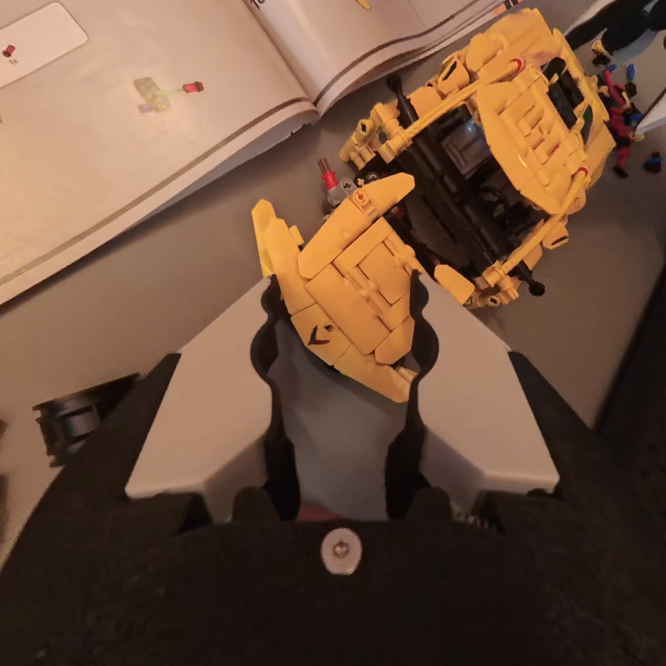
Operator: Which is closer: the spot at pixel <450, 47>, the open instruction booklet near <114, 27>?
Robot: the open instruction booklet near <114, 27>
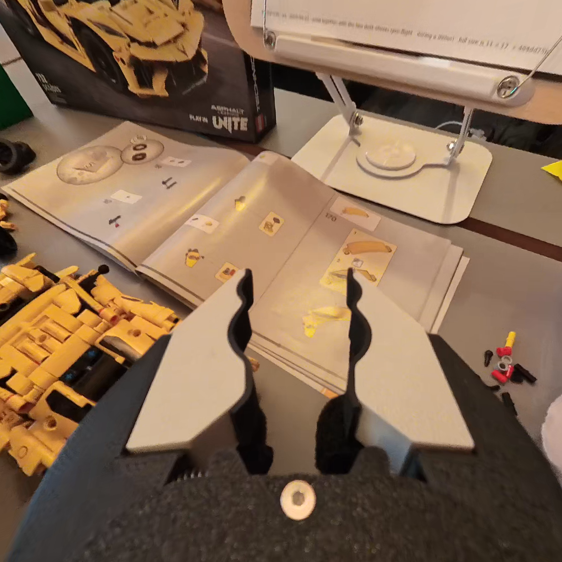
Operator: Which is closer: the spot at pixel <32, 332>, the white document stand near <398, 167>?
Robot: the spot at pixel <32, 332>
